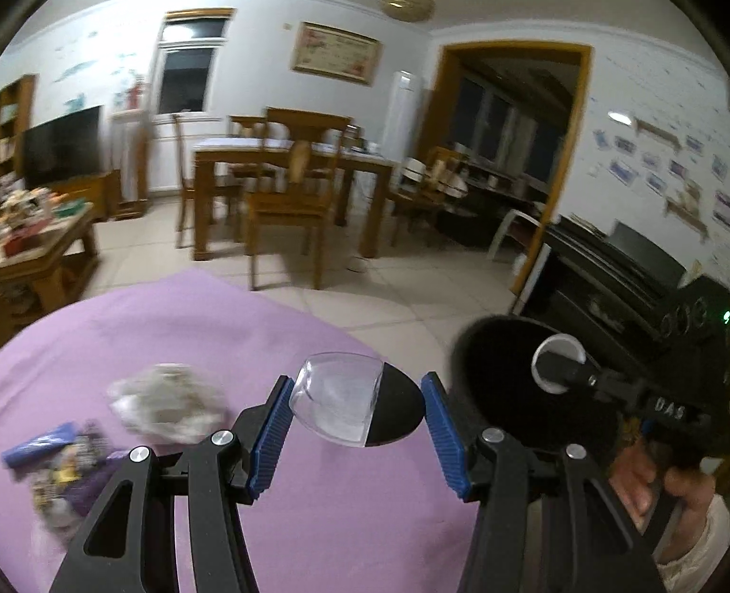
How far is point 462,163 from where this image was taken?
11.604ft

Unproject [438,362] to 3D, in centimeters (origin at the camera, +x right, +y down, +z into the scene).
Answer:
(37.9, 33.8, 146.0)

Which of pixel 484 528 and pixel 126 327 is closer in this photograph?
pixel 484 528

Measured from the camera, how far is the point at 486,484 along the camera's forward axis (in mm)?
57

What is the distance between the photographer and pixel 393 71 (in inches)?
116.33

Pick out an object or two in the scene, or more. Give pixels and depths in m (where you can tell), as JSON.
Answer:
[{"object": "purple tablecloth", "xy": [318, 524], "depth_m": 0.143}, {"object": "black bin", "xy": [489, 372]}, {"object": "blue wrapper", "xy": [42, 448]}, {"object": "dark cabinet", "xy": [603, 286], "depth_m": 1.310}, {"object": "foil pack", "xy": [65, 481]}, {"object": "crumpled white tissue", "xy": [168, 405], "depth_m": 0.168}]

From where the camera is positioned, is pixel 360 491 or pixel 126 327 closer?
pixel 360 491

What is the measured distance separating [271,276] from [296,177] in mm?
681

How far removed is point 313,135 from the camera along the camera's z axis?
1259 mm

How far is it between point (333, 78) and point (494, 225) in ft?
8.58

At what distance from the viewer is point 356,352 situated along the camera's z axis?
11.46 inches

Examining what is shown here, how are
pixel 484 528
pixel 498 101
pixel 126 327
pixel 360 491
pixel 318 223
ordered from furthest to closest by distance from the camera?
pixel 498 101, pixel 318 223, pixel 126 327, pixel 360 491, pixel 484 528

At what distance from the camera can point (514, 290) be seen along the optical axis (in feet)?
8.03

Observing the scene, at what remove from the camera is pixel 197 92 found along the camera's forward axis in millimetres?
2272

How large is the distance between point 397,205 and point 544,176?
10.497 feet

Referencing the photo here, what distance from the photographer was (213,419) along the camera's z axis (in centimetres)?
18.2

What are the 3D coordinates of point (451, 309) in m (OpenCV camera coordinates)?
(0.591, 0.086, 1.951)
